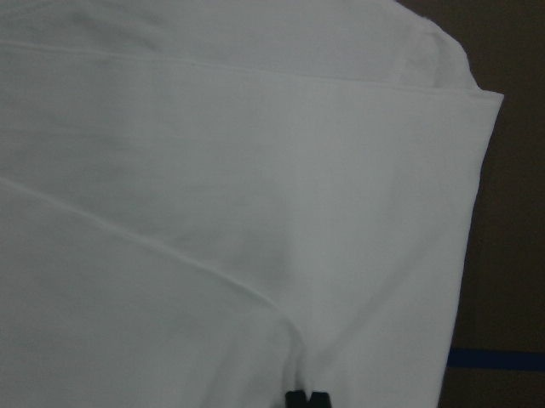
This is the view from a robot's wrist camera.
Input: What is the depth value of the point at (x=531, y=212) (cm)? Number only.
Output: 24.4
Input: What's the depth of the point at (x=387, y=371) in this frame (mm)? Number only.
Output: 194
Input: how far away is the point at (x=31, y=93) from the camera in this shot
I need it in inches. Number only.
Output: 7.2
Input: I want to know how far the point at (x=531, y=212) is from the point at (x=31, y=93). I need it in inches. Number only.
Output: 11.2
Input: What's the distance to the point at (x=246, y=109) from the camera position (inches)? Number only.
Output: 8.2
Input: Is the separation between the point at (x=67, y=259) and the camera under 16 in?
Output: Yes
